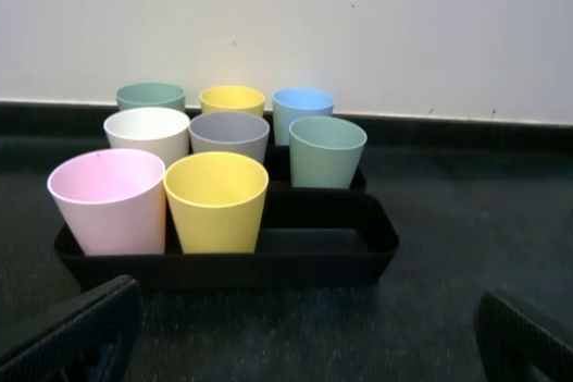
A grasp on the green cup at (339,136) requires a jaw opening of about 6.6 cm.
As for the yellow cup at (216,181) and the grey-white cup at (224,131), the farther away is the grey-white cup.
